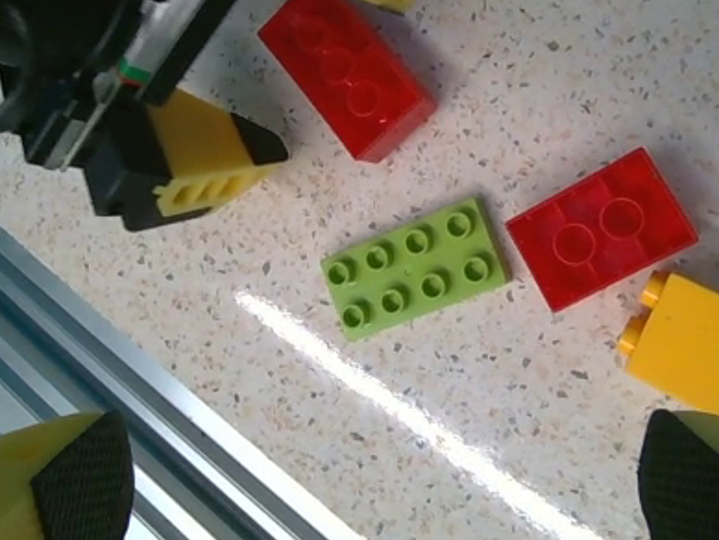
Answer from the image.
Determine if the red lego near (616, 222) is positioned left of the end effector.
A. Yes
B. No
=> B. No
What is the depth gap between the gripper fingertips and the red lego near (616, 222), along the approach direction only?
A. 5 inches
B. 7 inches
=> A. 5 inches
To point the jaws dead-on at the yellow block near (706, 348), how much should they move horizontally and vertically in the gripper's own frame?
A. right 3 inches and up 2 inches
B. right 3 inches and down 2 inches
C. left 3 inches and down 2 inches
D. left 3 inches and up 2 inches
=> B. right 3 inches and down 2 inches
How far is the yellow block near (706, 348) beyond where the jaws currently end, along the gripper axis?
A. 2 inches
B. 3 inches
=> B. 3 inches
